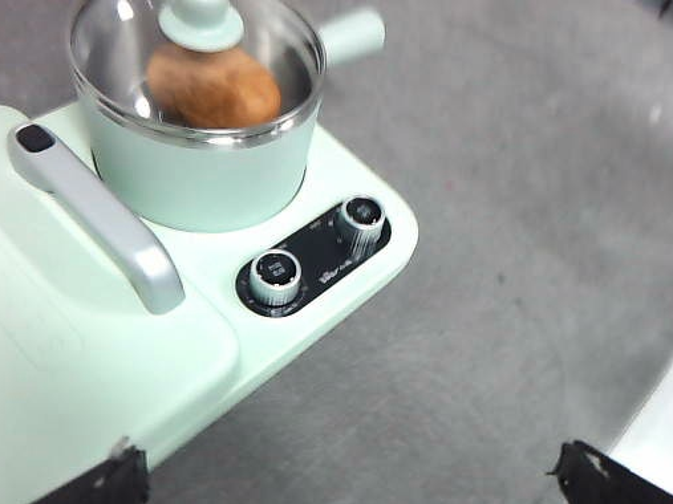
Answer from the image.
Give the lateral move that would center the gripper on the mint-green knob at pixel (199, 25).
left: 9.2 centimeters
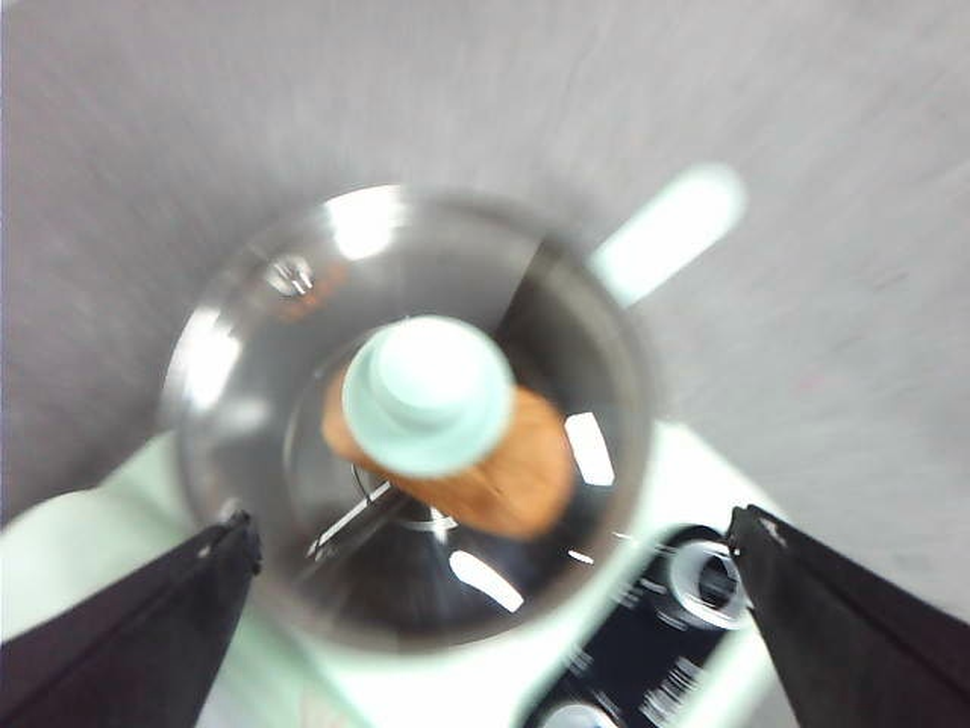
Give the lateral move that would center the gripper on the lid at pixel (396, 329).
left: 2.8 centimeters
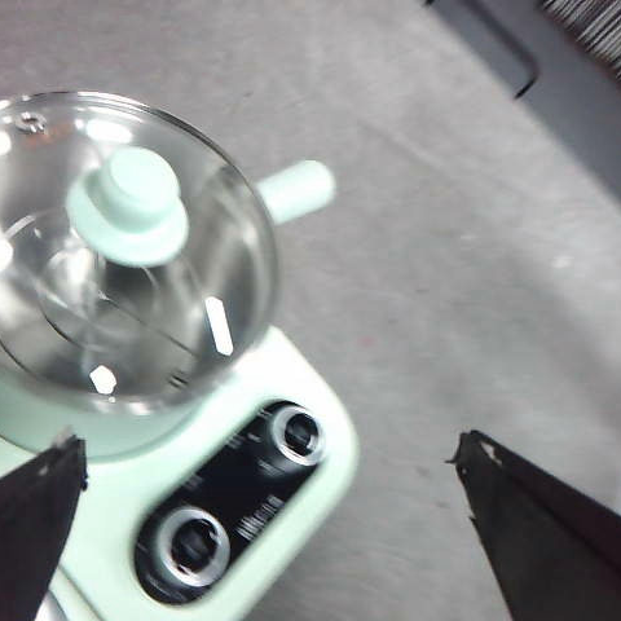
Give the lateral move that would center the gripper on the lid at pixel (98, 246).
left: 7.1 centimeters
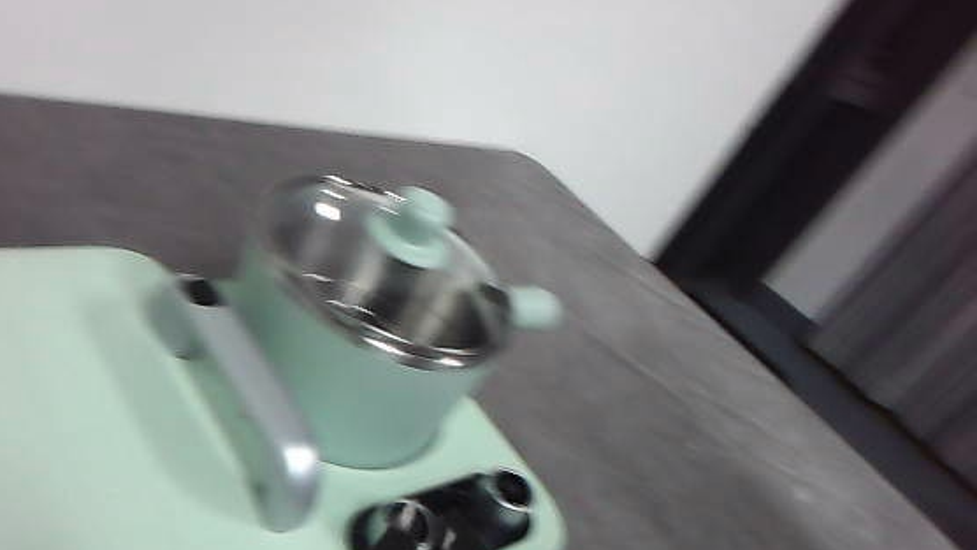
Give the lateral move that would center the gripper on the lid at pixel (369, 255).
left: 3.5 centimeters
